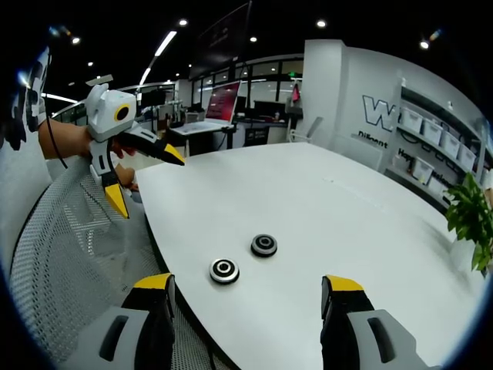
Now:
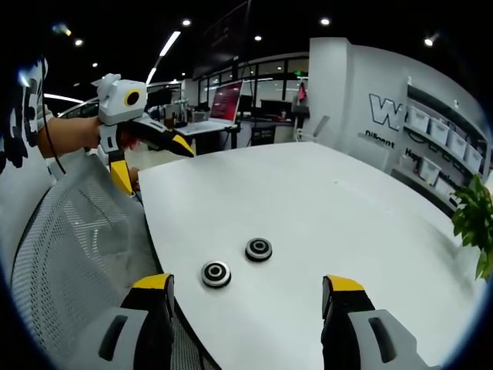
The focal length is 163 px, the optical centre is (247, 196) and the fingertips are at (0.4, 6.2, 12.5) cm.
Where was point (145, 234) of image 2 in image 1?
[147, 234]
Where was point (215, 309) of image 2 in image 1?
[224, 306]
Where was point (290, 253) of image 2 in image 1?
[292, 249]
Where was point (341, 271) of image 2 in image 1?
[339, 272]
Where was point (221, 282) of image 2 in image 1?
[230, 278]
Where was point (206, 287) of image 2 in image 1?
[215, 283]
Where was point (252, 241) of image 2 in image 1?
[257, 237]
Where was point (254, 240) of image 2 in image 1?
[260, 236]
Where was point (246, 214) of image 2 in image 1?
[248, 212]
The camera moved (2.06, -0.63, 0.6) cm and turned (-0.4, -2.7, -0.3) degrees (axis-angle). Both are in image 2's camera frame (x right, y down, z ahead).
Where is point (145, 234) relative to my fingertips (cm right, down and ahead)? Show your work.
Match in image 1: (147, 234)
Lens distortion: too large to triangulate
Depth ≈ 28.5 cm
Right of the camera ≈ -21.2 cm
Down from the camera ≈ 8.0 cm
Offset = (right, down, depth) − fingertips = (-21.2, 8.0, 28.5) − (0.4, 6.2, 12.5) = (-21.6, 1.8, 16.0) cm
If I closed now, would that point be between the fingertips? no
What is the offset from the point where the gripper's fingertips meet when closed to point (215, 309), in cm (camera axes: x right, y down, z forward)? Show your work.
Match in image 1: (224, 306)
Lens distortion: too large to triangulate
Depth ≈ 17.4 cm
Right of the camera ≈ -4.3 cm
Down from the camera ≈ 14.9 cm
Offset = (right, down, depth) − fingertips = (-4.3, 14.9, 17.4) − (0.4, 6.2, 12.5) = (-4.7, 8.7, 4.9) cm
If I closed now, would that point be between the fingertips? no
